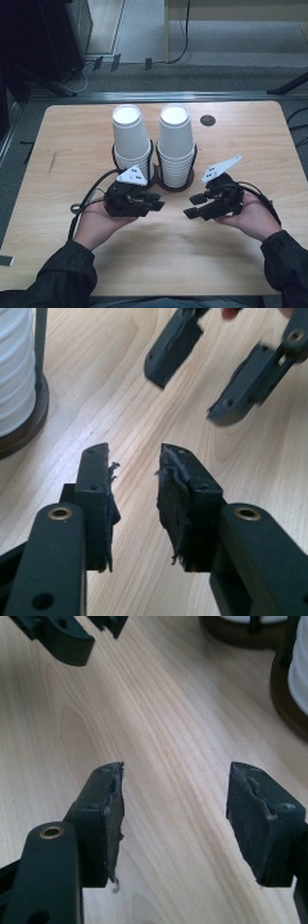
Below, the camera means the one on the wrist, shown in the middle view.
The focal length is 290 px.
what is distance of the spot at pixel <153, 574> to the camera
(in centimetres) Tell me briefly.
The spot at pixel <153, 574> sits 17.7 centimetres from the camera.
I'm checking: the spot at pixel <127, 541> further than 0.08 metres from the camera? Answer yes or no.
Yes
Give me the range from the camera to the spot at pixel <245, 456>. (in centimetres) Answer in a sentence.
The range from the camera to the spot at pixel <245, 456> is 24.7 centimetres.
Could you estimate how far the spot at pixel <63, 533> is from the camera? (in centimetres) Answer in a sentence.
In this image, the depth of the spot at pixel <63, 533> is roughly 6.3 centimetres.
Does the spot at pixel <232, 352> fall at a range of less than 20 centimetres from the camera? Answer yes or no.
No
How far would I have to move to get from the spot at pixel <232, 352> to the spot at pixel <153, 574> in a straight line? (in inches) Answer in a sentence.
The straight-line distance between the spot at pixel <232, 352> and the spot at pixel <153, 574> is 9.2 inches.
